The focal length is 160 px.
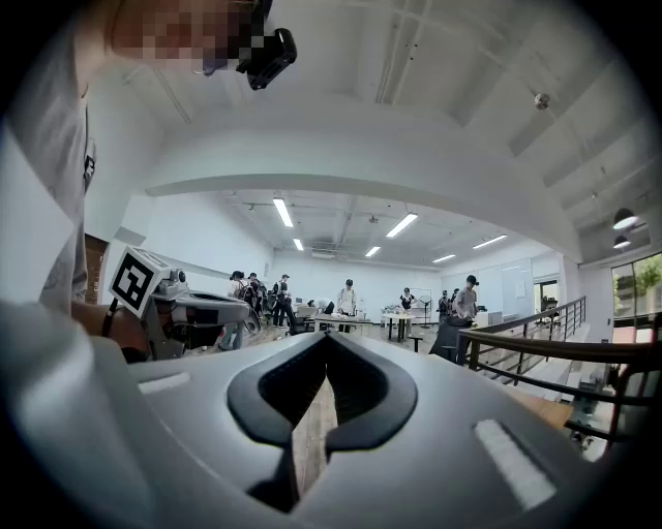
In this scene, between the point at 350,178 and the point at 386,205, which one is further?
the point at 386,205

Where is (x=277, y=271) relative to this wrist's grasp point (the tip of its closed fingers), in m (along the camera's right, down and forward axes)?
(-1.953, 0.404, 5.641)

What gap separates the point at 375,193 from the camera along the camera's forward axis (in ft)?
4.399

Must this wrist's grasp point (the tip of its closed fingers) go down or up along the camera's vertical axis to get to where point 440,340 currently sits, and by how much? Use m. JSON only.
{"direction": "down", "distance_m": 1.151}

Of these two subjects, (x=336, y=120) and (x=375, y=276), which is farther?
(x=375, y=276)

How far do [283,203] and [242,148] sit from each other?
1.775 m

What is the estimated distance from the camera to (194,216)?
8.106 feet

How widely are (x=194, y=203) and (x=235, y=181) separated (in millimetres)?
2134

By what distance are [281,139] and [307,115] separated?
483mm

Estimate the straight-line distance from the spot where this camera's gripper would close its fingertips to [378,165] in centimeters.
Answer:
147.8

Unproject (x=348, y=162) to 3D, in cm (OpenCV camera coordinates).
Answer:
(16.2, -83.0, 120.8)

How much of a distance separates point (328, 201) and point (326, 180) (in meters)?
2.672

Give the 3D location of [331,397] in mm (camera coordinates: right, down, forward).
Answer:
(29, 1767, 1604)

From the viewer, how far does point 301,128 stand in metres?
1.283

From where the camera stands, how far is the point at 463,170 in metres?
1.290

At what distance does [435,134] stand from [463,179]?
0.689 m

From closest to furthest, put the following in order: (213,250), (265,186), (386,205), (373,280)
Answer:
1. (265,186)
2. (213,250)
3. (386,205)
4. (373,280)

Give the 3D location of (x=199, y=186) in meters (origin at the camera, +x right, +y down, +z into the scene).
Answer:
(-1.373, -0.769, 1.270)

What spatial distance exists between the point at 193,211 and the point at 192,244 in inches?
25.94

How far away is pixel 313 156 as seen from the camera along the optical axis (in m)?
1.211

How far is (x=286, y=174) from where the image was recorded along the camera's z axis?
1.170 m

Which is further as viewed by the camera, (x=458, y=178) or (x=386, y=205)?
(x=386, y=205)

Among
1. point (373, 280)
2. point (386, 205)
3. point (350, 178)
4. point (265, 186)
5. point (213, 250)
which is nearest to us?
point (350, 178)

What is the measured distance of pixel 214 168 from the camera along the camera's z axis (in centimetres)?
116.9

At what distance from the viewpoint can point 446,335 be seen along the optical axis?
5.996ft

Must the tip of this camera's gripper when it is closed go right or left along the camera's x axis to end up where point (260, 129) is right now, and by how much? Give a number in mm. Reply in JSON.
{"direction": "left", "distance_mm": 718}

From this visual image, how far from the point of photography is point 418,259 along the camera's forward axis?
5.869m
